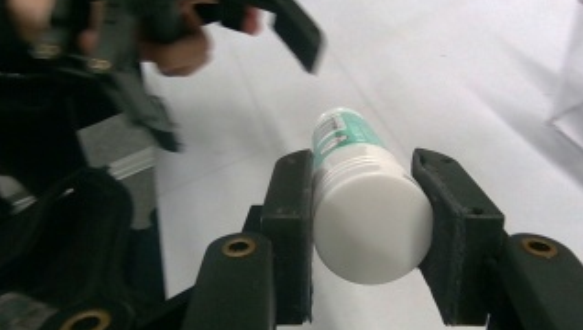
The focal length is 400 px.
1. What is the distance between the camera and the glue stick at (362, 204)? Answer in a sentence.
I'd estimate 8.1 cm.
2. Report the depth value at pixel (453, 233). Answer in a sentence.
It's about 7.3 cm away.
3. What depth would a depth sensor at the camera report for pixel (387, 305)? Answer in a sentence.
The camera is 23.7 cm from pixel (387, 305).
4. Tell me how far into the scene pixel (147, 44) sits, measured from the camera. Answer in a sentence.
It's roughly 26.3 cm from the lens.
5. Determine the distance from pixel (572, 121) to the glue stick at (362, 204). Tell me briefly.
Around 25.7 cm.
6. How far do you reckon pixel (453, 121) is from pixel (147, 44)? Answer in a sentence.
They're about 23.1 cm apart.
